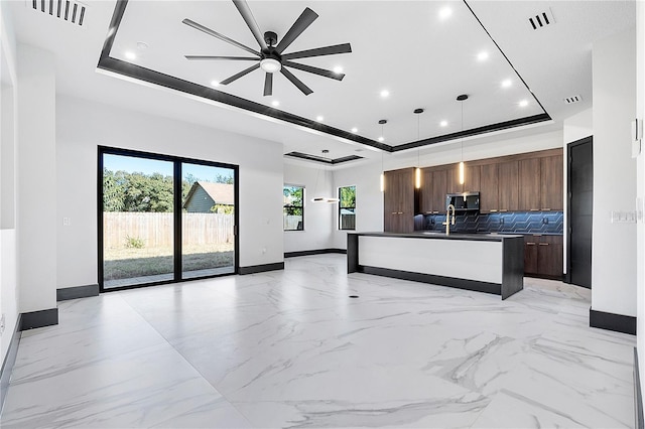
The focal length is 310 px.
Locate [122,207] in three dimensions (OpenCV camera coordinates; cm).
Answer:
(-338, -11, 531)

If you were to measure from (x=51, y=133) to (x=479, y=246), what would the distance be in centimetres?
584

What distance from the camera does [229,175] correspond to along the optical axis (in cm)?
663

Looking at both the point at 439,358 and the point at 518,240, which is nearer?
the point at 439,358

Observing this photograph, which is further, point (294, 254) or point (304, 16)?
point (294, 254)

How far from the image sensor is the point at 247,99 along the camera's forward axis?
203 inches

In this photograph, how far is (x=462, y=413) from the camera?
1894 millimetres

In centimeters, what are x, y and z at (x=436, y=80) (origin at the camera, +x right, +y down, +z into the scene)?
(161, -189, 441)

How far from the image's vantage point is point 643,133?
1.67 m

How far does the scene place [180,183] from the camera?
5.93 meters

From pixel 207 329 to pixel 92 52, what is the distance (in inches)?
132

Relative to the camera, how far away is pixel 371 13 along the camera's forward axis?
301 cm

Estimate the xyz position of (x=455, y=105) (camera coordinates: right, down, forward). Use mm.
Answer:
(2262, -1866, 5359)

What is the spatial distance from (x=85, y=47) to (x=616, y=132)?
18.7 feet

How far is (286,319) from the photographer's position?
3650 mm

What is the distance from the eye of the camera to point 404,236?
5.84 metres

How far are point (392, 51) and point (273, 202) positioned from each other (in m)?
4.44

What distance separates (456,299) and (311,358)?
8.95ft

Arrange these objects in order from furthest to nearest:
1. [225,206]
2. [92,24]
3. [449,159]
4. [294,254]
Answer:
[294,254]
[449,159]
[225,206]
[92,24]

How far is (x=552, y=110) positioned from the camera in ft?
17.2

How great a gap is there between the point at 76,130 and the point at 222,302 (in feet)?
11.2

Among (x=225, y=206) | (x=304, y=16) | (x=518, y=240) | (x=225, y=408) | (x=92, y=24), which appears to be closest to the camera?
(x=225, y=408)
